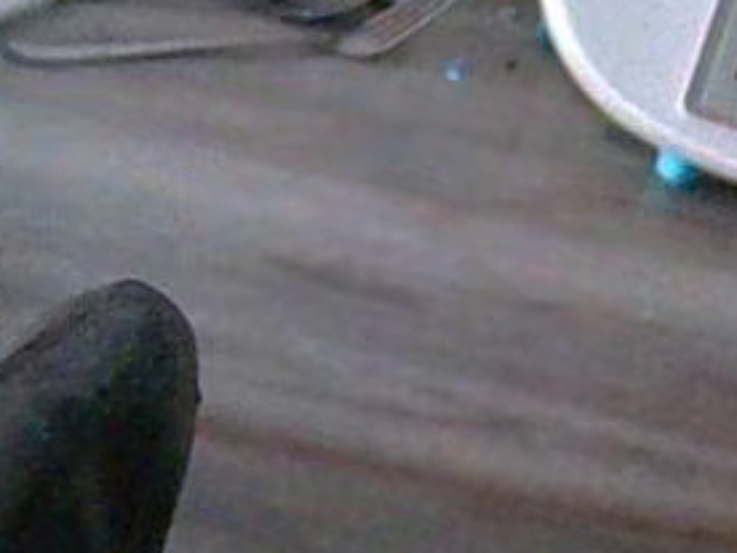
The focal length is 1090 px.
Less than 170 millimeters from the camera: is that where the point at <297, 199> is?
No

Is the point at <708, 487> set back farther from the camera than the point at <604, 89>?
No

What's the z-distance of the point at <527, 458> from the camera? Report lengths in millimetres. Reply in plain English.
Its depth is about 260 millimeters.

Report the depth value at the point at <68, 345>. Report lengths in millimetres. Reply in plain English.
It's roughly 84 millimeters from the lens.

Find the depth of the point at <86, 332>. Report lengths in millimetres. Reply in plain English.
87 millimeters, roughly.

